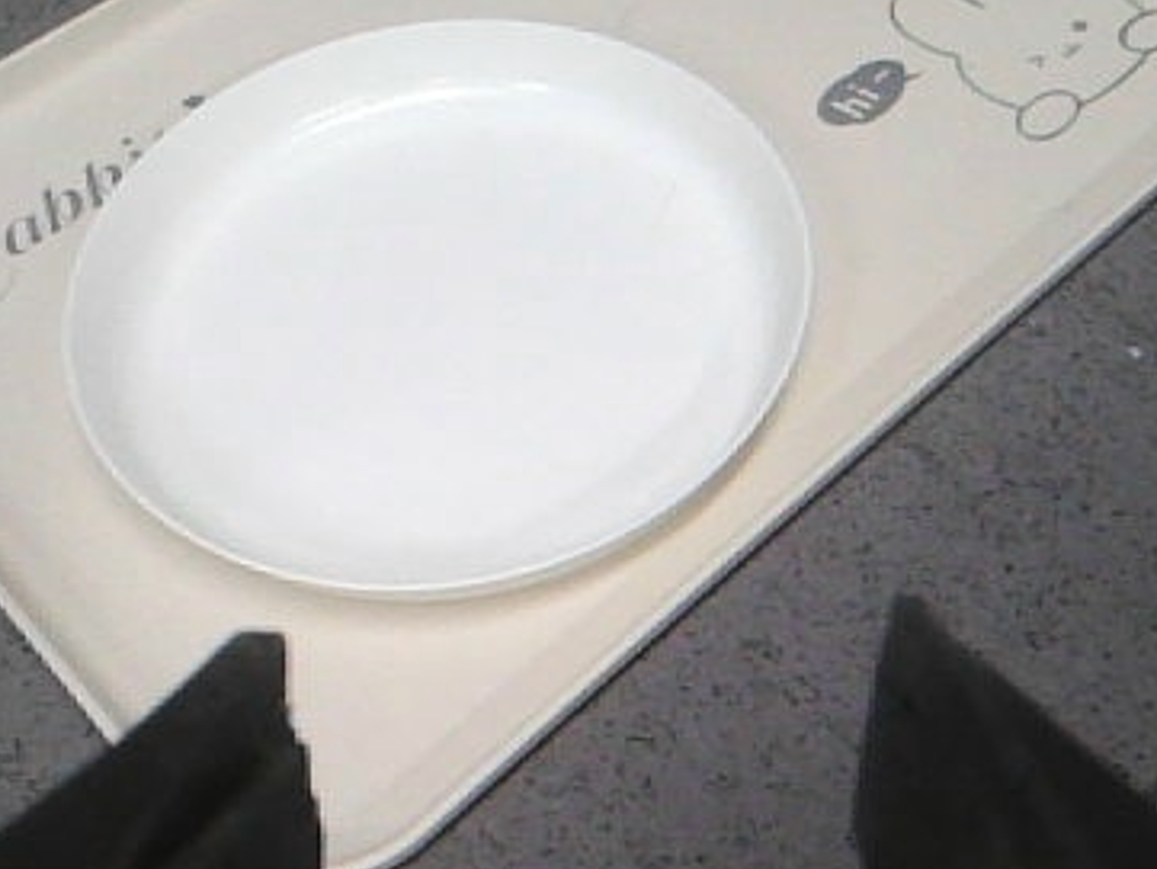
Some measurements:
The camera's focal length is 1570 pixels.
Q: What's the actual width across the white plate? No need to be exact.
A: Approximately 18 cm.
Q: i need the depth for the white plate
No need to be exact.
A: Approximately 40 cm.
